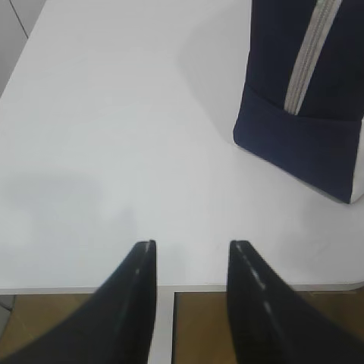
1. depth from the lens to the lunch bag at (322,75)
roughly 9.4 inches
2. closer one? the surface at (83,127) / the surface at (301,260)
the surface at (301,260)
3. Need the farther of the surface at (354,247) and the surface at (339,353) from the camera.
the surface at (354,247)
